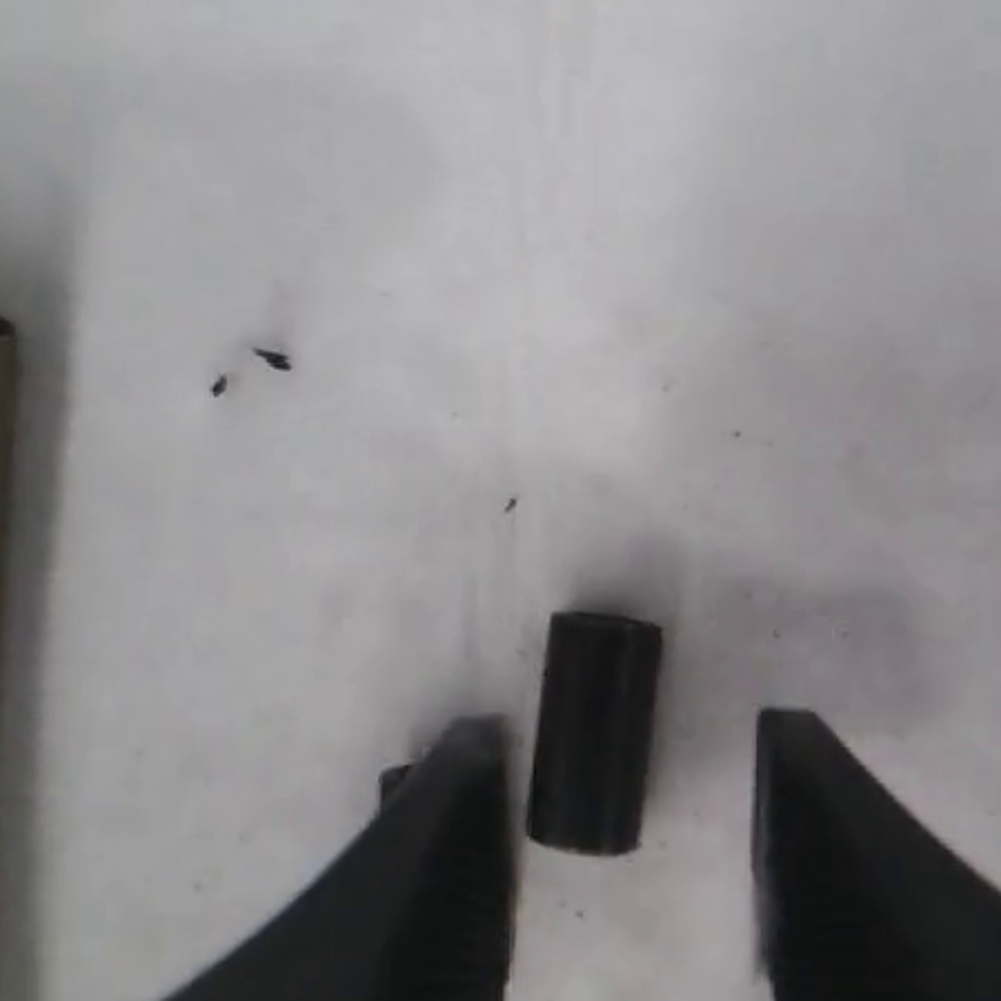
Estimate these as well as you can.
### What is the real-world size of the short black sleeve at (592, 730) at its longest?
My estimate is 34 mm.

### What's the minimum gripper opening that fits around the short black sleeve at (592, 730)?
18 mm or so.

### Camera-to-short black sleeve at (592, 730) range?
Around 160 mm.

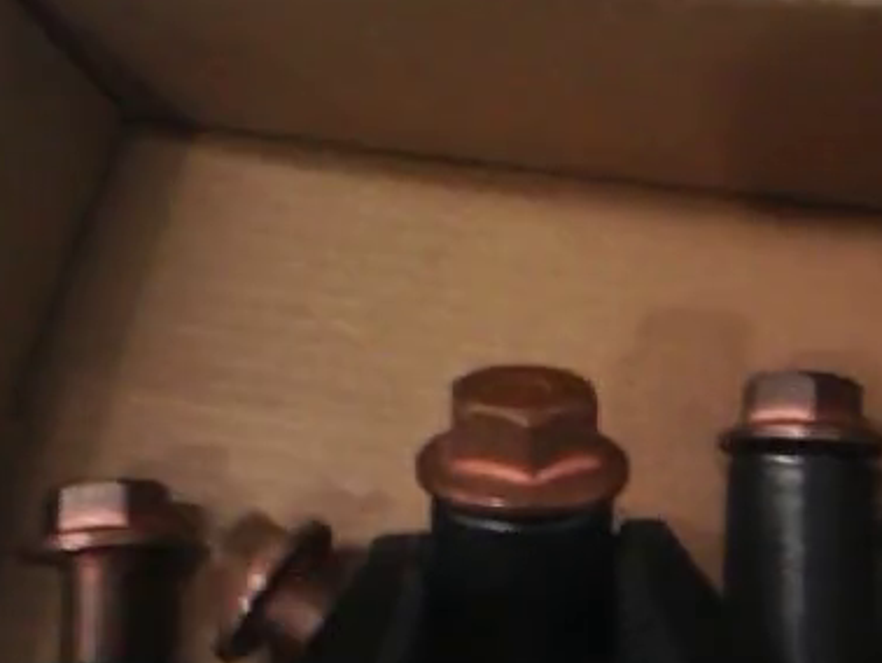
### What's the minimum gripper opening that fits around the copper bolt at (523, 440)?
17 mm or so.

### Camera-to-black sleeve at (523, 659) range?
Around 100 mm.

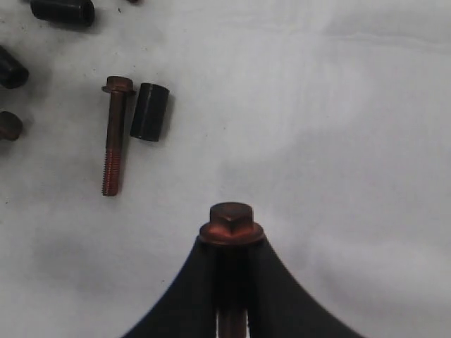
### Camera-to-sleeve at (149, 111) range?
Around 198 mm.

